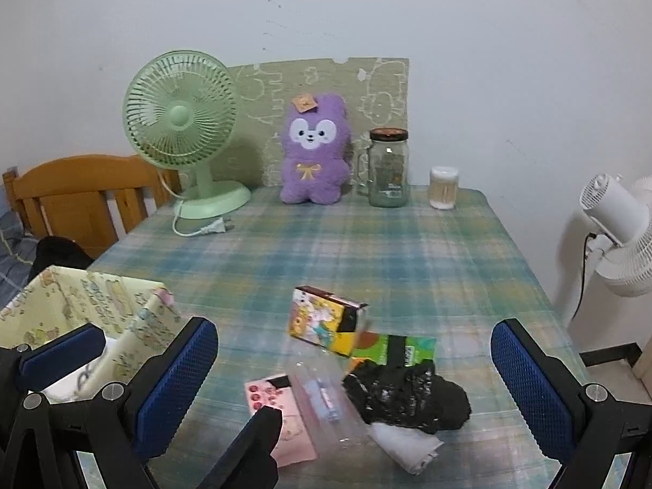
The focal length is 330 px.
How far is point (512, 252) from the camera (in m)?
0.47
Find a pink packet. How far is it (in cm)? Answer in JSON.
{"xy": [295, 447], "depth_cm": 21.1}
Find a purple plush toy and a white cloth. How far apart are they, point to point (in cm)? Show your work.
Purple plush toy: at (316, 136), depth ≈ 61.3 cm
White cloth: at (411, 447), depth ≈ 20.0 cm
Difference across the image ≈ 35.0 cm
Depth difference = 61.3 - 20.0 = 41.3 cm
Total distance = √(difference across the image² + depth difference²) = √(35.0² + 41.3²) = 54.1 cm
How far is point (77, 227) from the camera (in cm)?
82.2
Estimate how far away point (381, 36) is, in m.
0.59
